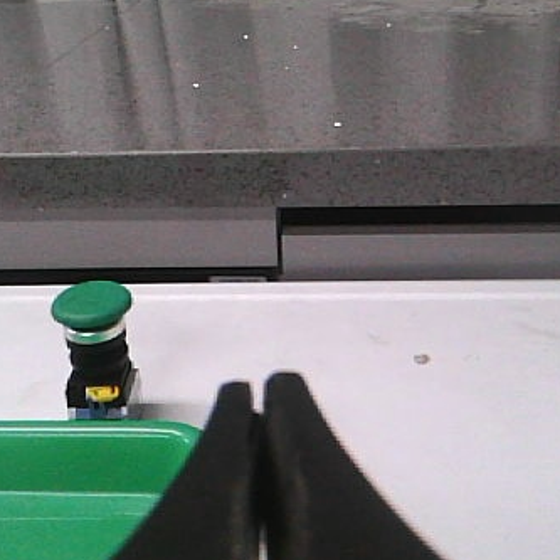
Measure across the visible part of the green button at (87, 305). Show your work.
Actual size ≈ 3.7 cm
Edge pixels: (52, 305), (130, 305)
Size in pixels = 130 − 52 = 78 px
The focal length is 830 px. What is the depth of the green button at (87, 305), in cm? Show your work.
Distance from the camera = focal length × actual size ÷ size in pixels = 830 × 3.7 ÷ 78 = 39.4 cm
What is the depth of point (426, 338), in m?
0.492
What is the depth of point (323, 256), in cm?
56.3
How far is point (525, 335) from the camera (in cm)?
49.0
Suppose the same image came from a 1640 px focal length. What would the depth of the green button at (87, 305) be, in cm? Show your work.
Distance from the camera = focal length × actual size ÷ size in pixels = 1640 × 3.7 ÷ 78 = 77.8 cm
